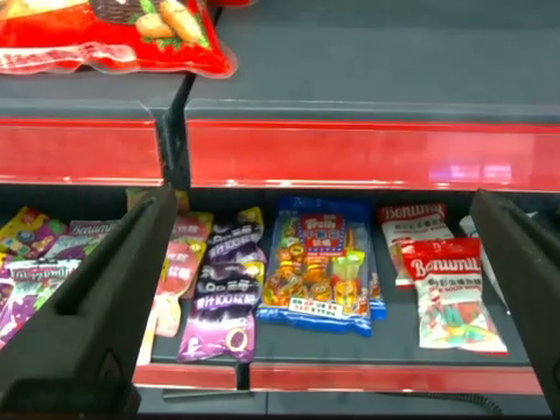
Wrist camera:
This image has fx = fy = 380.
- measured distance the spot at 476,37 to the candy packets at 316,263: 12.5 inches.
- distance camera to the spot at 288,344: 17.9 inches.
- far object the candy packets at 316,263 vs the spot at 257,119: The candy packets at 316,263.
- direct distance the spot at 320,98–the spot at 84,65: 5.8 inches.
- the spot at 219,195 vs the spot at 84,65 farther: The spot at 219,195.
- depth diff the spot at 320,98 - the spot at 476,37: -2.0 inches.
